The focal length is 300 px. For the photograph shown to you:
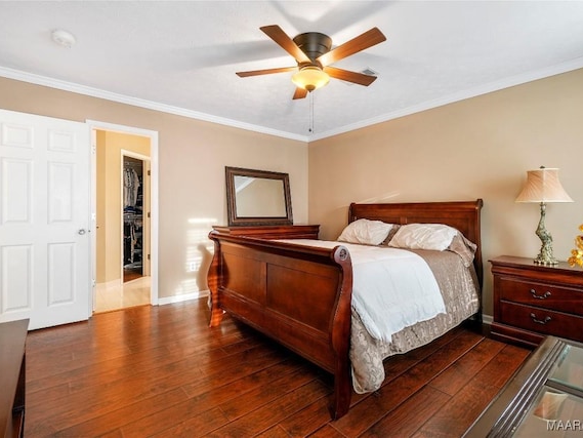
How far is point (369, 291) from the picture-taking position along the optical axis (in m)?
1.88

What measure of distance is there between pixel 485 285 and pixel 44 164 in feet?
15.3

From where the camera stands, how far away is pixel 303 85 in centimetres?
230

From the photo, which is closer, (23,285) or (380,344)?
(380,344)

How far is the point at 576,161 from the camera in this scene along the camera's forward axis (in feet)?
8.77

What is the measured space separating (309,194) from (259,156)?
1.16 metres

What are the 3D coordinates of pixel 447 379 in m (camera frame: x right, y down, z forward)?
(1.08, 1.11, 2.09)

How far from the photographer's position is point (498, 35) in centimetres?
229

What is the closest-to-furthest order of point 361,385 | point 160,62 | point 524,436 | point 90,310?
1. point 524,436
2. point 361,385
3. point 160,62
4. point 90,310

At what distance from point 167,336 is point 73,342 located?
2.64 ft

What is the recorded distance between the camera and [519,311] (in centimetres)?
262

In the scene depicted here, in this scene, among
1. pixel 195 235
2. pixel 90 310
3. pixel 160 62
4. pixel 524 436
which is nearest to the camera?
pixel 524 436

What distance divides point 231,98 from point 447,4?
7.55 ft

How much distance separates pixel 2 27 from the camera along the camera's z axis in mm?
2139

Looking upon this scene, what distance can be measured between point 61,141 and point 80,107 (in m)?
0.46

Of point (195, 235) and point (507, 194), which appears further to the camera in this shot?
point (195, 235)

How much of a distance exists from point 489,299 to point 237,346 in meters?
2.63

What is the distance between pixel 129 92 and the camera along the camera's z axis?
3302 mm

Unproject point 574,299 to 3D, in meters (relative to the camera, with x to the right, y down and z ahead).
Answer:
(2.18, 0.62, 2.35)

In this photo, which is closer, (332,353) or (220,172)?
(332,353)

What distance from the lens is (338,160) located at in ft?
15.5

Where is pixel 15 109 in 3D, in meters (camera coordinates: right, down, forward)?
(-2.70, -1.07, 2.85)

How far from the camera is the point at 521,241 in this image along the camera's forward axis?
297cm
